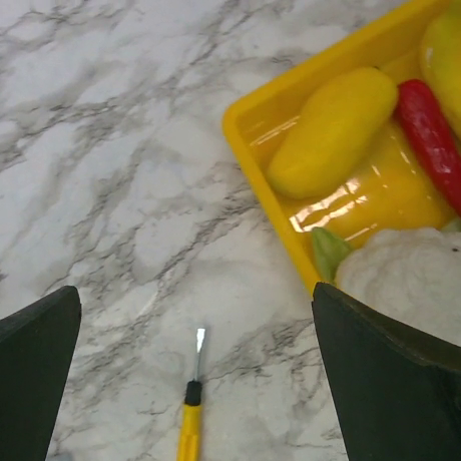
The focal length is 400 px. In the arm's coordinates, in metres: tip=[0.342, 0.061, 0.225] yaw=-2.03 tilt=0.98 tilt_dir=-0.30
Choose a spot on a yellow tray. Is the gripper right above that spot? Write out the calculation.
Yellow tray: at (359, 205)
Where the gripper would land: (256, 284)
Gap right in the image ≈ 0.089 m
Gap up in the image ≈ 0.065 m
Image right, in the arm's axes = (cos(yaw), sin(yaw)) = (cos(-2.03), sin(-2.03)) = (-0.443, -0.896)
Image up, in the arm's axes = (-sin(yaw), cos(yaw)) = (0.896, -0.443)
Move = gap right * image right + gap up * image up = 0.089 * (-0.443, -0.896) + 0.065 * (0.896, -0.443) = (0.019, -0.109) m
New position = tip + move = (0.342, 0.061) + (0.019, -0.109) = (0.361, -0.048) m
Distance to move = sqrt(0.019^2 + (-0.109)^2) = 0.111 m
Lined up (within 0.02 m)? 0.111 >= 0.02, so no
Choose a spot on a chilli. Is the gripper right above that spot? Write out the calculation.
Chilli: at (444, 160)
Where the gripper would land: (256, 284)
Gap right in the image ≈ 0.151 m
Gap up in the image ≈ 0.095 m
Image right, in the arm's axes = (cos(yaw), sin(yaw)) = (cos(-2.03), sin(-2.03)) = (-0.443, -0.896)
Image up, in the arm's axes = (-sin(yaw), cos(yaw)) = (0.896, -0.443)
Move = gap right * image right + gap up * image up = 0.151 * (-0.443, -0.896) + 0.095 * (0.896, -0.443) = (0.018, -0.177) m
New position = tip + move = (0.342, 0.061) + (0.018, -0.177) = (0.360, -0.116) m
Distance to move = sqrt(0.018^2 + (-0.177)^2) = 0.178 m
Lined up (within 0.02 m)? 0.178 >= 0.02, so no
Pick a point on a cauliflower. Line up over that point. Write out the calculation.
Cauliflower: at (430, 286)
Where the gripper would land: (256, 284)
Gap right in the image ≈ 0.119 m
Gap up in the image ≈ 0.000 m
Image right, in the arm's axes = (cos(yaw), sin(yaw)) = (cos(-2.03), sin(-2.03)) = (-0.443, -0.896)
Image up, in the arm's axes = (-sin(yaw), cos(yaw)) = (0.896, -0.443)
Move = gap right * image right + gap up * image up = 0.119 * (-0.443, -0.896) + 0.000 * (0.896, -0.443) = (-0.053, -0.107) m
New position = tip + move = (0.342, 0.061) + (-0.053, -0.107) = (0.289, -0.046) m
Distance to move = sqrt((-0.053)^2 + (-0.107)^2) = 0.119 m
Lined up before the move (within 0.02 m)? 0.119 >= 0.02, so no
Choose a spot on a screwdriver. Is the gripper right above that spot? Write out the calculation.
Screwdriver: at (186, 436)
Where the gripper would land: (256, 284)
Gap right in the image ≈ -0.061 m
Gap up in the image ≈ -0.132 m
Image right, in the arm's axes = (cos(yaw), sin(yaw)) = (cos(-2.03), sin(-2.03)) = (-0.443, -0.896)
Image up, in the arm's axes = (-sin(yaw), cos(yaw)) = (0.896, -0.443)
Move = gap right * image right + gap up * image up = -0.061 * (-0.443, -0.896) + (-0.132) * (0.896, -0.443) = (-0.091, 0.113) m
New position = tip + move = (0.342, 0.061) + (-0.091, 0.113) = (0.251, 0.174) m
Distance to move = sqrt((-0.091)^2 + 0.113^2) = 0.145 m
Lined up (within 0.02 m)? 0.145 >= 0.02, so no
